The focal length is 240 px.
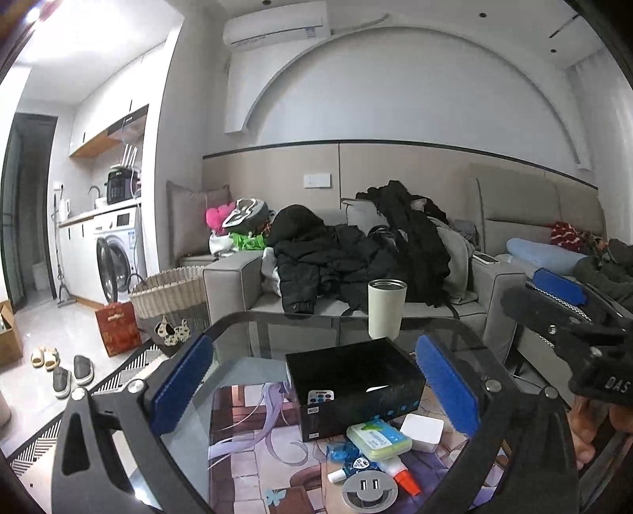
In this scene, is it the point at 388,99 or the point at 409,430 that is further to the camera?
the point at 388,99

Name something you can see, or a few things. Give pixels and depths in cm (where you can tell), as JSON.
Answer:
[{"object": "glass table", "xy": [253, 337]}, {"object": "open black cardboard box", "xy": [353, 380], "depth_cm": 37.2}]

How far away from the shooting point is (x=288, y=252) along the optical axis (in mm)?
1157

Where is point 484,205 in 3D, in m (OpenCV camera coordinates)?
(1.069, -0.367, 1.233)

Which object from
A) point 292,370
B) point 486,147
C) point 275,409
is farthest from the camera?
point 486,147

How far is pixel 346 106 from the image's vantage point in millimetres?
1416

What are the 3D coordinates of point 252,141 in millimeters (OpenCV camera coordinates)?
(-448, -880, 1562)

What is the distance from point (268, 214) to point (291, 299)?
72.7 centimetres

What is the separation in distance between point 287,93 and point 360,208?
107.9 centimetres

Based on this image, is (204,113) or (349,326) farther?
(204,113)

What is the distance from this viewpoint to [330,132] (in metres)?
1.468

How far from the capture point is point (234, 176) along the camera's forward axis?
63.24 inches

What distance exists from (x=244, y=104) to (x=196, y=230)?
0.979 metres

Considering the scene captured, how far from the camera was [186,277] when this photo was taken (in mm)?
1294

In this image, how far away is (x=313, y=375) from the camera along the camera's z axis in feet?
1.180

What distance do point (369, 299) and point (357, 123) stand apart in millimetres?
1383

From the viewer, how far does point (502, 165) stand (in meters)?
1.271

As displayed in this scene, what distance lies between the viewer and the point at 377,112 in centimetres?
138.9
